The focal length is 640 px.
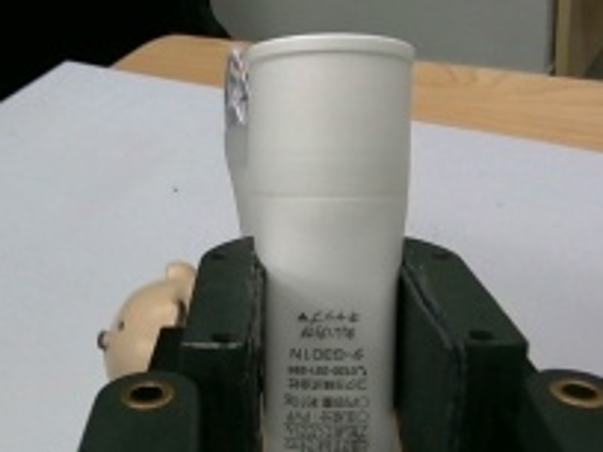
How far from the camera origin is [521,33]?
1.372 meters

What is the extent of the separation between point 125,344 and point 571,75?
1482 mm

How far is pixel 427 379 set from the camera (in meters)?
0.081

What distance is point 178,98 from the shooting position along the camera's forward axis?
413mm

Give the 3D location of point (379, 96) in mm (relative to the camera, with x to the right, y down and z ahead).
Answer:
(10, -17, 87)

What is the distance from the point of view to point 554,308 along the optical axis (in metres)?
0.225

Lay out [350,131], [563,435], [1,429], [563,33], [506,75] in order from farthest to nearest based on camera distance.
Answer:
1. [563,33]
2. [506,75]
3. [1,429]
4. [350,131]
5. [563,435]

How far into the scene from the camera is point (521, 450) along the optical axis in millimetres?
72

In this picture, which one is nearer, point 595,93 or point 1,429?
point 1,429

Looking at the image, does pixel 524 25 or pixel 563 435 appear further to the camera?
pixel 524 25

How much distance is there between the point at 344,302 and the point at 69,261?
24.4 centimetres

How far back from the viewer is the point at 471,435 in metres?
0.074

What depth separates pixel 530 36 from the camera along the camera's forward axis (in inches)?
53.75

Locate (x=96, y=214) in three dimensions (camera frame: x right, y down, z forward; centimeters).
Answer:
(-10.7, -0.6, 33.0)

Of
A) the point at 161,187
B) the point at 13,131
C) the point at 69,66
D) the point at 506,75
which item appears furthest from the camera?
the point at 69,66

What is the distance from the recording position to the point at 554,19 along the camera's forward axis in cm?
132.1

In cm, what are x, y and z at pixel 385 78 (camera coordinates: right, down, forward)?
(1.1, -2.0, 8.8)

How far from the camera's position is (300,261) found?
3.48 inches

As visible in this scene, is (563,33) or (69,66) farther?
(563,33)

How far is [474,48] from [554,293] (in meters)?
1.314

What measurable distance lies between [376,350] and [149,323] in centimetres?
3.4
